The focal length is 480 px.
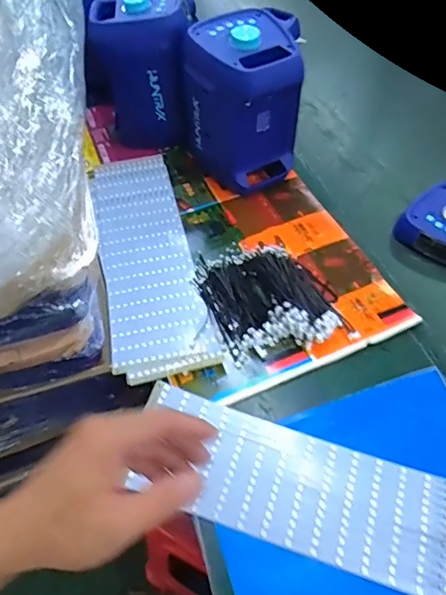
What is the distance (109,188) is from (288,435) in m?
0.529

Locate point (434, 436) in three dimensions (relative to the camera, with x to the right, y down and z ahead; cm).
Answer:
(26.1, 17.1, 58.8)

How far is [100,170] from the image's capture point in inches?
34.65

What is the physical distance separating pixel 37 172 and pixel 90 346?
0.259 m

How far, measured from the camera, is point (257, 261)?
0.744m

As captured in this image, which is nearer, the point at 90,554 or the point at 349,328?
the point at 90,554

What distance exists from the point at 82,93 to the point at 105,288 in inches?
11.33

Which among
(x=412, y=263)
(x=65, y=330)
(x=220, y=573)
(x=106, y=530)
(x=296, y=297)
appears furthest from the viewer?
(x=412, y=263)

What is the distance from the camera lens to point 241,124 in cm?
74.9

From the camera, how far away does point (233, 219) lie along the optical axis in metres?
0.818

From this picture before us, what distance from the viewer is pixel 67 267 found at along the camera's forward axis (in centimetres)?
53.2

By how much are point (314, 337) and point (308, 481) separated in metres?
0.185

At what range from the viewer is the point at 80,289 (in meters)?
0.563

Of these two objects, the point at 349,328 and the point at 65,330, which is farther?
the point at 349,328

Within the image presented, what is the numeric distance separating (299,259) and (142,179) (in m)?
0.327

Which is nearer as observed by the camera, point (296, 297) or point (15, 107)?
point (15, 107)

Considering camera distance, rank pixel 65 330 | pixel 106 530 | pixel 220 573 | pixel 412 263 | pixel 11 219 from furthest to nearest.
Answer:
pixel 412 263 → pixel 65 330 → pixel 220 573 → pixel 11 219 → pixel 106 530

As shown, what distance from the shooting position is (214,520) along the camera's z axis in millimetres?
540

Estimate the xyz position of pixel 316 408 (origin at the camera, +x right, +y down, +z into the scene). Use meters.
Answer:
(0.122, 0.144, 0.621)

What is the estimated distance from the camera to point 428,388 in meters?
0.613

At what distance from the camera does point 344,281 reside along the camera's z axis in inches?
29.02

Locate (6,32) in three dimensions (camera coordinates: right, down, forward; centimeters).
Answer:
(-26.8, -32.9, 58.9)

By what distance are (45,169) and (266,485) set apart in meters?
0.426
